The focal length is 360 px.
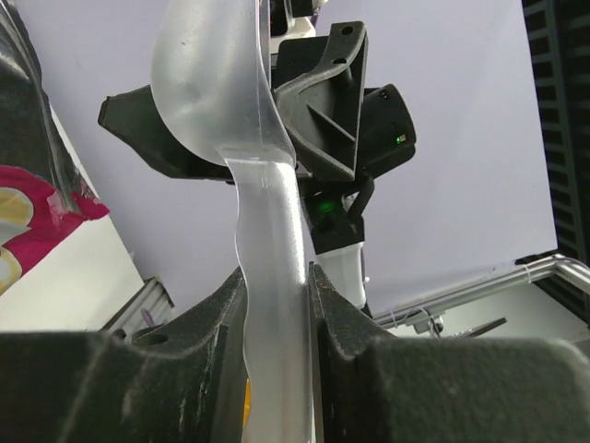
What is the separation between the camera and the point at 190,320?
0.088 metres

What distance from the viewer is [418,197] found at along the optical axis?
2.701 feet

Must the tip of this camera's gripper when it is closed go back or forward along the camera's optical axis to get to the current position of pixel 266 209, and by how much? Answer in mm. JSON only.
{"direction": "back", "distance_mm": 22}

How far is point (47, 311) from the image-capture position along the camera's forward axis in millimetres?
552

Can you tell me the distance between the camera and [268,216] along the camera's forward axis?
0.127 metres

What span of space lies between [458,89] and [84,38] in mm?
776

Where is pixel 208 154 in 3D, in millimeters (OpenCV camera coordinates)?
(-35, -28, 141)

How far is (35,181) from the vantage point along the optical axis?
207 mm

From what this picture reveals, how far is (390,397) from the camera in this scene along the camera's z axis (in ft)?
0.114

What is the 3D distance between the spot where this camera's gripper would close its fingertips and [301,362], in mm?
39

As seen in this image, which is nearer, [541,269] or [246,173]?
[246,173]

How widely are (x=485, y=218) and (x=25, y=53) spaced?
34.37 inches

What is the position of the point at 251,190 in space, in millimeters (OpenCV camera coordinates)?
(-16, -13, 129)

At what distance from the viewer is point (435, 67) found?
739 mm

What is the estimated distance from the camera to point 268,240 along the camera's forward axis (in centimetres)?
12.5

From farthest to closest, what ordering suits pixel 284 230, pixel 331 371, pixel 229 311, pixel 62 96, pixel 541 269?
pixel 541 269 > pixel 62 96 > pixel 284 230 > pixel 229 311 > pixel 331 371

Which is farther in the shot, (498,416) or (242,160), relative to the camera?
(242,160)

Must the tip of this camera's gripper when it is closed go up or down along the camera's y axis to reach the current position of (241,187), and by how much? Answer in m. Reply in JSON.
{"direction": "up", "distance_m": 0.032}

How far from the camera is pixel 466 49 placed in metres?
0.729

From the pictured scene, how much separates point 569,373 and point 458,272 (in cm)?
93.3

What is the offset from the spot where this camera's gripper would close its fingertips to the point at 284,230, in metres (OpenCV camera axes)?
(0.002, -0.017, -0.023)

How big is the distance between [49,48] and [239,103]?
82.6 centimetres

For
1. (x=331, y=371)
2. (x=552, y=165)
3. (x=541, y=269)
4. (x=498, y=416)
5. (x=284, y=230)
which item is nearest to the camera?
(x=498, y=416)

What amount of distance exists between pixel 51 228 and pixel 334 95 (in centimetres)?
20.8

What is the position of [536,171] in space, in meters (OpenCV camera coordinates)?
(0.543, -0.124, 0.810)

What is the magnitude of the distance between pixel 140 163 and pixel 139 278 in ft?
0.849

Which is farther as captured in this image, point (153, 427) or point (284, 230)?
point (284, 230)
